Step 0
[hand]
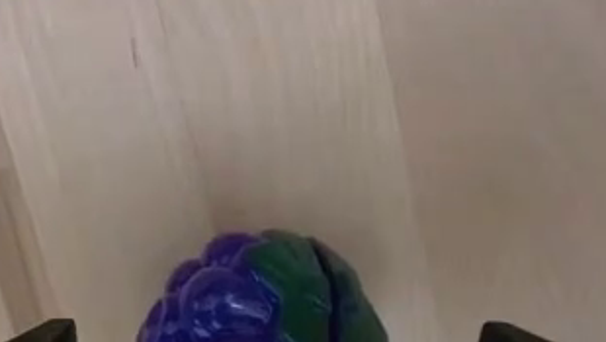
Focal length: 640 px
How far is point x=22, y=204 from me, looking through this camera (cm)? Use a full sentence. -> From the viewpoint of this photo, point x=22, y=204 is 15.0 centimeters away.
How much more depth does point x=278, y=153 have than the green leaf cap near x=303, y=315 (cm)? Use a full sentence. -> The depth of point x=278, y=153 exceeds that of the green leaf cap near x=303, y=315 by 3.3 centimeters.
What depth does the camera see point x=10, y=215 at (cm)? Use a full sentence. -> The estimated depth of point x=10, y=215 from the camera is 15.0 centimeters.
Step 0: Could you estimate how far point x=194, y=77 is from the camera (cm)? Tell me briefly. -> Looking through the camera, point x=194, y=77 is about 14.5 centimeters away.
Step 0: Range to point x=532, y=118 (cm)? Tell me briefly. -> The range from the camera to point x=532, y=118 is 14.3 centimeters.
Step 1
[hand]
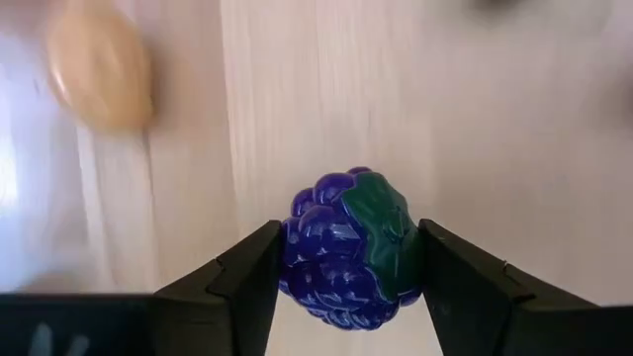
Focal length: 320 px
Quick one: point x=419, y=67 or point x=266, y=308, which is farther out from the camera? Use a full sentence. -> From the camera's viewpoint, the farther of point x=266, y=308 and point x=419, y=67 is point x=419, y=67.
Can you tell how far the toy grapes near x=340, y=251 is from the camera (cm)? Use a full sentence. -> The estimated depth of the toy grapes near x=340, y=251 from the camera is 8.3 centimeters.
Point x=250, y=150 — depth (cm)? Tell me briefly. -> The distance from the camera to point x=250, y=150 is 15.2 centimeters.
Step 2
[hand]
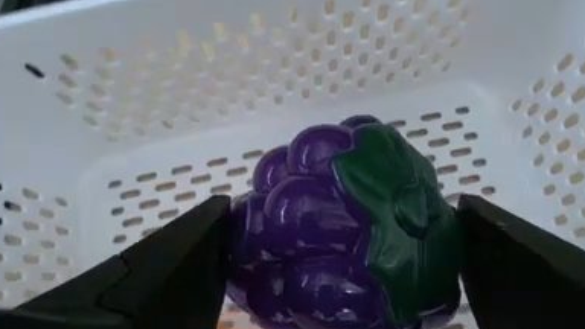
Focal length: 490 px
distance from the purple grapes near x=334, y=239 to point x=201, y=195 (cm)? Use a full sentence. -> Point x=201, y=195 lies at a distance from the purple grapes near x=334, y=239 of about 11.4 centimeters.
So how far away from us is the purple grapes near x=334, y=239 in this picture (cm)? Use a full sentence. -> The purple grapes near x=334, y=239 appear at a camera distance of 8.6 centimeters.
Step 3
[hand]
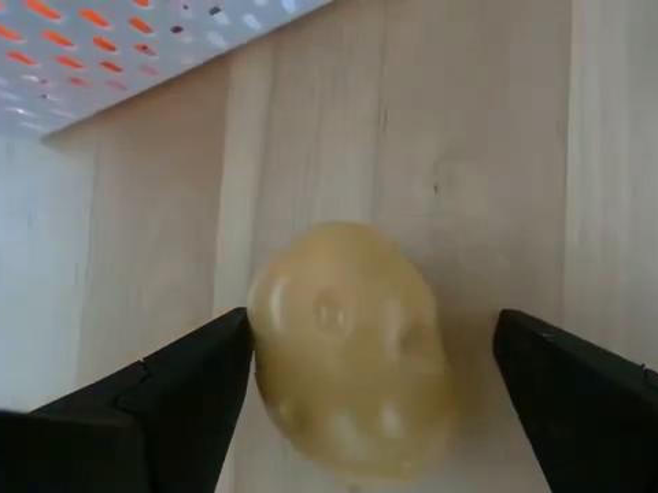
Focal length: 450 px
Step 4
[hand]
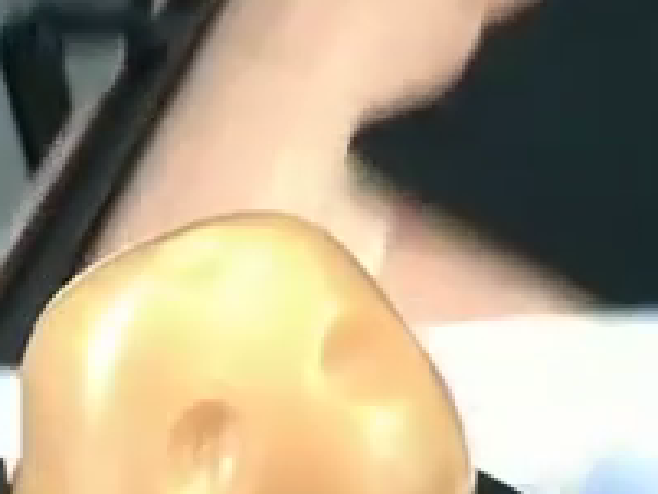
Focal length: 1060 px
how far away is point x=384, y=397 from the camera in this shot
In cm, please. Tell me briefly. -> Judging by eye, point x=384, y=397 is 8.4 centimeters from the camera.
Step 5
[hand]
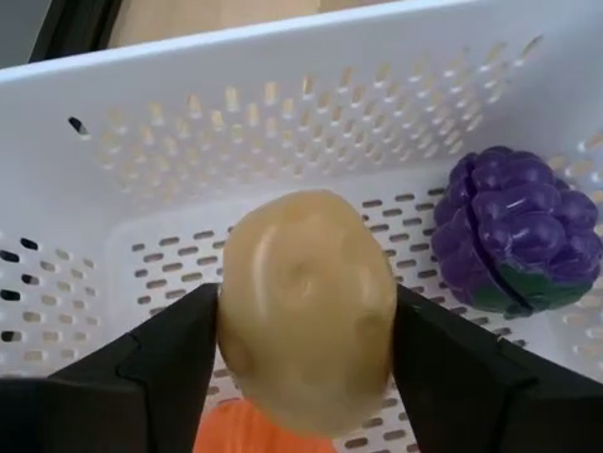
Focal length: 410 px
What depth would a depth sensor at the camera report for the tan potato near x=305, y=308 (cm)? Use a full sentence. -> The picture puts the tan potato near x=305, y=308 at a depth of 8.1 centimeters.
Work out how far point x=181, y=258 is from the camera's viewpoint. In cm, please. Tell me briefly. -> Point x=181, y=258 has a depth from the camera of 16.1 centimeters.
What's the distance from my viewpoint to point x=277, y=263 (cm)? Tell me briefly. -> Along the camera's viewing axis, point x=277, y=263 is 8.2 centimeters out.
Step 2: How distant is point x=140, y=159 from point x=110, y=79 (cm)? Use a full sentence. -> A string stretched from point x=110, y=79 to point x=140, y=159 would measure 5.0 centimeters.
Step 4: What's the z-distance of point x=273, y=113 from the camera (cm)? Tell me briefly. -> The camera is separated from point x=273, y=113 by 43.0 centimeters.
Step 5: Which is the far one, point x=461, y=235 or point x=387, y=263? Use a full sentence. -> Of point x=461, y=235 and point x=387, y=263, the camera is farther from point x=461, y=235.
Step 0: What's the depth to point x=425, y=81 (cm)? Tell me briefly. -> Point x=425, y=81 sits 14.3 centimeters from the camera.
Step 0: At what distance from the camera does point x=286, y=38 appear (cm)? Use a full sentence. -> Relative to the camera, point x=286, y=38 sits at a depth of 14.4 centimeters.
